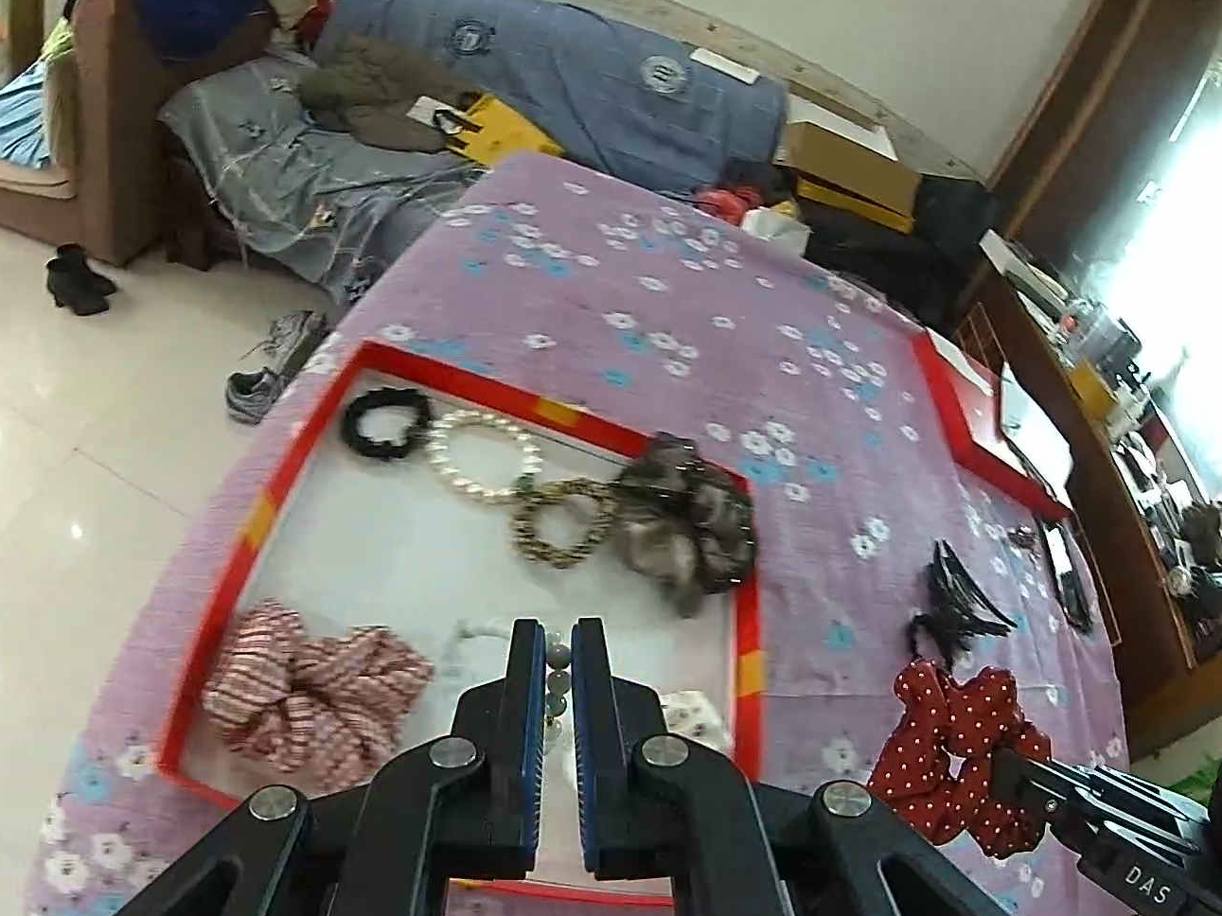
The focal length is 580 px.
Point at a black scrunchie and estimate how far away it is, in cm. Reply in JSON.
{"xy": [386, 397], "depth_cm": 33.2}
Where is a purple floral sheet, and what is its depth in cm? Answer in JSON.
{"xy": [565, 282], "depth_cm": 49.4}
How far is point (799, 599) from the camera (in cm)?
36.1
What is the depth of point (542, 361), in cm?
42.1
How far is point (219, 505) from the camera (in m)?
0.27
